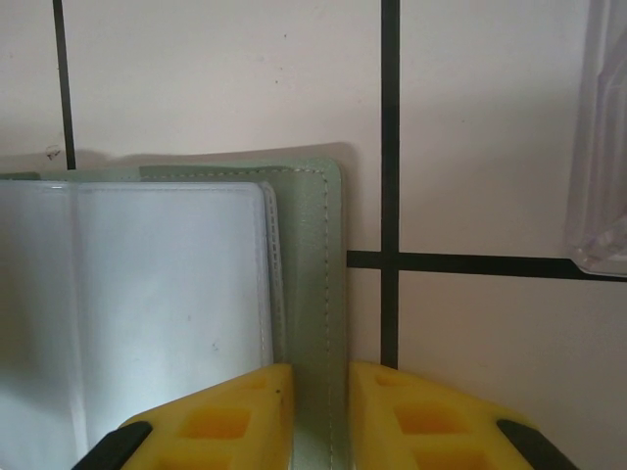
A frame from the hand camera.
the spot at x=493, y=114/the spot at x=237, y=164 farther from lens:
The spot at x=237, y=164
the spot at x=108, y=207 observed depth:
10.7 cm
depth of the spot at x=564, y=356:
7.5 cm
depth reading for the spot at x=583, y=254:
7.0 cm
